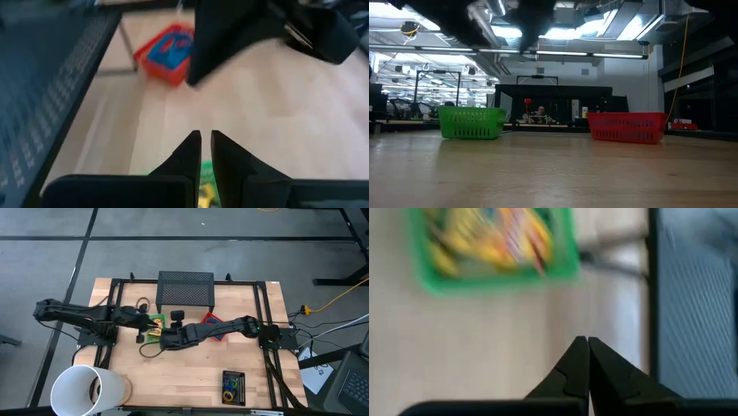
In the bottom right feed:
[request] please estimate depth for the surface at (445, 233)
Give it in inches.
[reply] 9.0 in
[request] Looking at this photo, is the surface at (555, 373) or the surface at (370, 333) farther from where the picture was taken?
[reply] the surface at (370, 333)
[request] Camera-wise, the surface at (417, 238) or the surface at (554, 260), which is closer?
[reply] the surface at (417, 238)
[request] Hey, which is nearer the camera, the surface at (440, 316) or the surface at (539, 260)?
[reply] the surface at (440, 316)
